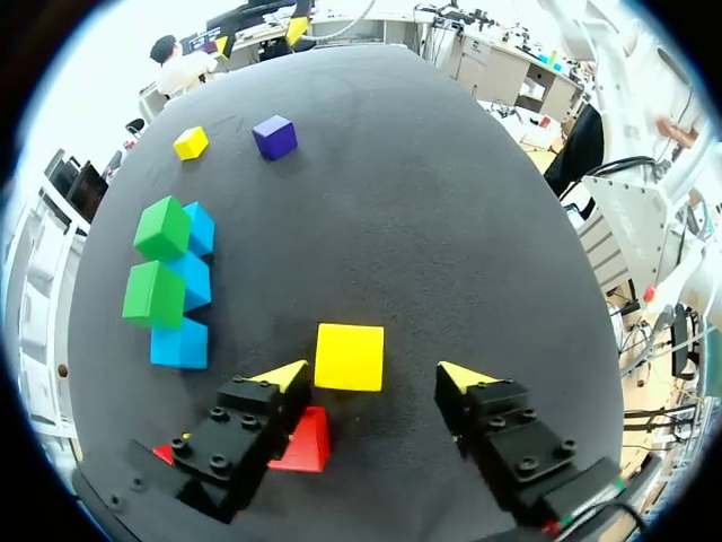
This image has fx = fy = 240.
Edge to edge, how wide is the yellow cube seen at column 350, row 350?
Answer:
~31 mm
The yellow cube seen at column 350, row 350 and the blue cube seen at column 201, row 223: which is further from the camera?
Answer:
the blue cube
